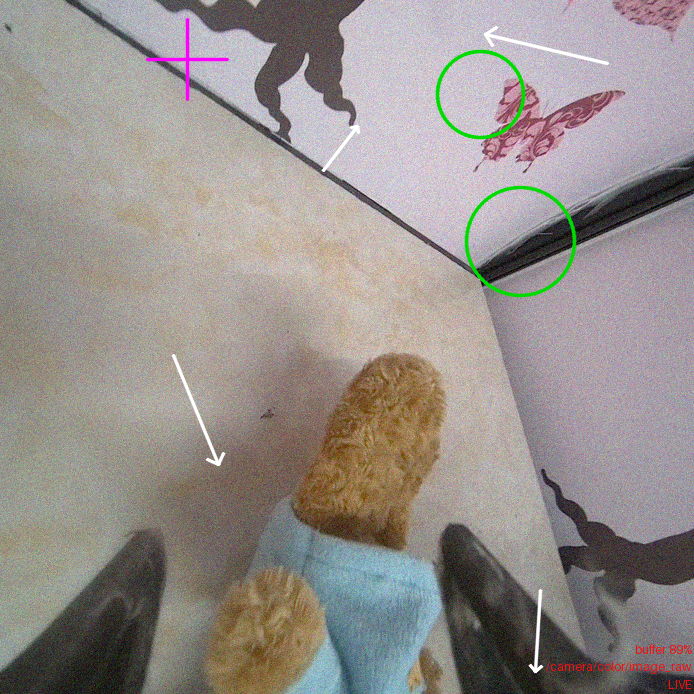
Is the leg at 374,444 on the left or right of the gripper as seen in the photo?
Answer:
Should be right.
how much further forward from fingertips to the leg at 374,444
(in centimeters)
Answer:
Something like 11.6 cm.
